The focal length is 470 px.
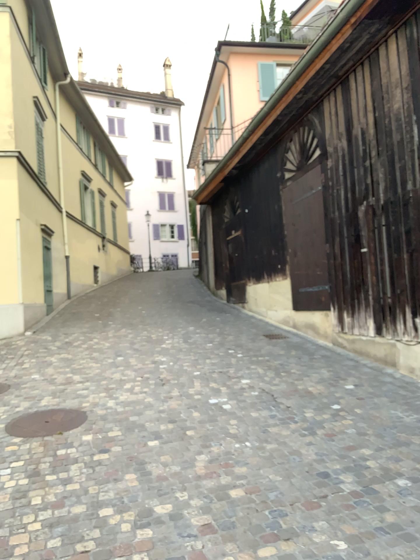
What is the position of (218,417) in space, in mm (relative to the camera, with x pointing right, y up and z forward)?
(74, -1303, 4406)

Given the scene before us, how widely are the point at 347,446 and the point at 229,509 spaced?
1.28 meters

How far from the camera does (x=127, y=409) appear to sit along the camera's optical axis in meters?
4.77

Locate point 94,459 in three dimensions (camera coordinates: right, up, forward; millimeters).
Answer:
(-890, -1379, 3592)

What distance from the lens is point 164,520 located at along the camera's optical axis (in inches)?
108

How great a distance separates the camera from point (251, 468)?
335 cm

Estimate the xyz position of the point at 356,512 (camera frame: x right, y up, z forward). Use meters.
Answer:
(0.85, -1.36, 2.75)

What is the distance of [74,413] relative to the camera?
4.66 meters

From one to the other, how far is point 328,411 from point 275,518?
76.1 inches

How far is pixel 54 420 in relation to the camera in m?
4.49

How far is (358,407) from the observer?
15.1ft

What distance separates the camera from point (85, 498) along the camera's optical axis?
302cm

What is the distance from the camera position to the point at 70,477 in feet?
10.9

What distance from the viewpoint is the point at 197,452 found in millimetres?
3652
